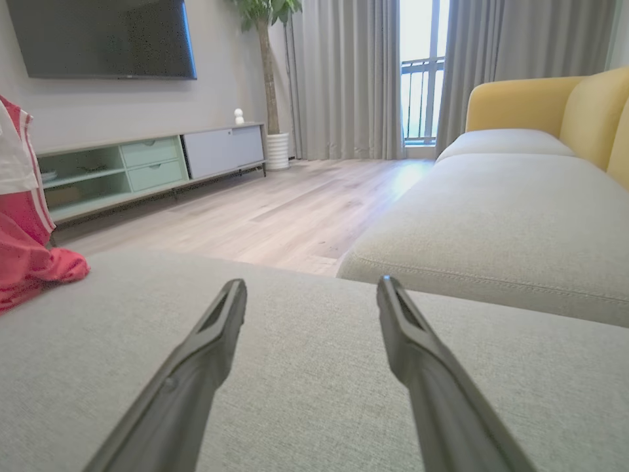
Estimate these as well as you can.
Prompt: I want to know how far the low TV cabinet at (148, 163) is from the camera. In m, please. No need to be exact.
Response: around 2.11 m

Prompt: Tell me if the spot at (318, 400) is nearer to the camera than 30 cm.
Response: yep

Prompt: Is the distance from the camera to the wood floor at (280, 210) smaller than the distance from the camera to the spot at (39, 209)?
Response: nope

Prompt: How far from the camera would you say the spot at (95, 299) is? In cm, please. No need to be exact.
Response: around 38 cm

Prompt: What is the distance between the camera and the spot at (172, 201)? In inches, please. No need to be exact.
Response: around 99 in

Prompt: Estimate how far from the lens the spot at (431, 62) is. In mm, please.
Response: around 3374 mm

